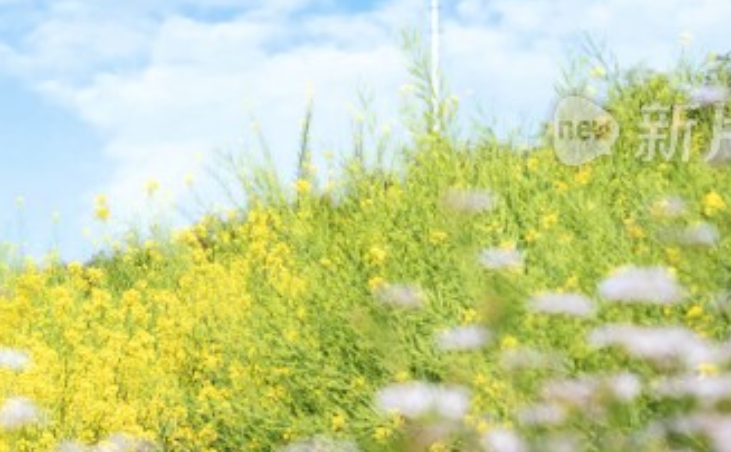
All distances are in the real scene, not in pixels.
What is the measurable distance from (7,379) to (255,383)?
103 cm

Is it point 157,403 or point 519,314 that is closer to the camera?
point 519,314

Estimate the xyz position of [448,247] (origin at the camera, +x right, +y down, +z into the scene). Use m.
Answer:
(0.29, 0.08, 5.59)

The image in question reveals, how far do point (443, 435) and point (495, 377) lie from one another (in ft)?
1.44

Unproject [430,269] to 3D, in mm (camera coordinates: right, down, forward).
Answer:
(232, 158, 5628)

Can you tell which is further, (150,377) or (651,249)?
(150,377)

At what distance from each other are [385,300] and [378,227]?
1.21 m

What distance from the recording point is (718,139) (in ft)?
20.3

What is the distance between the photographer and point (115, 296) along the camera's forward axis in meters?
10.7

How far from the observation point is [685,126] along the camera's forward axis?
6.73 m

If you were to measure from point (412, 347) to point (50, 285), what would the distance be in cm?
449

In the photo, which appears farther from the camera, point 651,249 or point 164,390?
point 164,390

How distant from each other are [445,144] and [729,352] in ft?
11.3

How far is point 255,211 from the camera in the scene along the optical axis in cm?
895

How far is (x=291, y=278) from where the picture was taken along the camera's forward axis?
679 centimetres

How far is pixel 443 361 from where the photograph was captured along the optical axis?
15.6ft

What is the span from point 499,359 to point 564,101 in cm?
309

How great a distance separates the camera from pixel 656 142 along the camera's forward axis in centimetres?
669

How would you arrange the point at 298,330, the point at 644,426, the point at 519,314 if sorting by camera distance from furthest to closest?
the point at 298,330 > the point at 519,314 > the point at 644,426

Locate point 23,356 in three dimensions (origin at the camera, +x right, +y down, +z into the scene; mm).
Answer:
(-1264, 490, 5513)

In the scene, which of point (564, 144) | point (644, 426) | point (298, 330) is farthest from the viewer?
point (564, 144)

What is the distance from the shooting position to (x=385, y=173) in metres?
7.67

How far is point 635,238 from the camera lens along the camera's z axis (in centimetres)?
523
